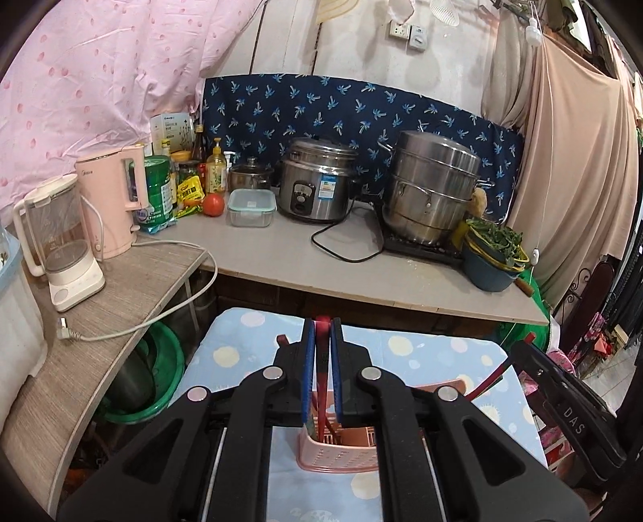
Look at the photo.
Estimate depth: the grey counter at pixel (305, 257). Use inches. Number only. 24.8
Please identify which of the pink utensil basket at pixel (342, 457) and the spot at (442, 239) is nearest the camera. pink utensil basket at pixel (342, 457)
Could you estimate how far the spot at (294, 175) is from the camera (inches)? Number only. 28.6
If you measured from the camera, would the spot at (239, 183) or the spot at (140, 320) be closer? spot at (140, 320)
Checking: how far is the spot at (143, 178) from my camera right now (inches)? Number only. 16.8
Could you estimate how far the spot at (442, 73) is from the camera (inches)? Number only. 30.9
Report the depth value at the spot at (354, 260). Use inches. Number only. 25.8
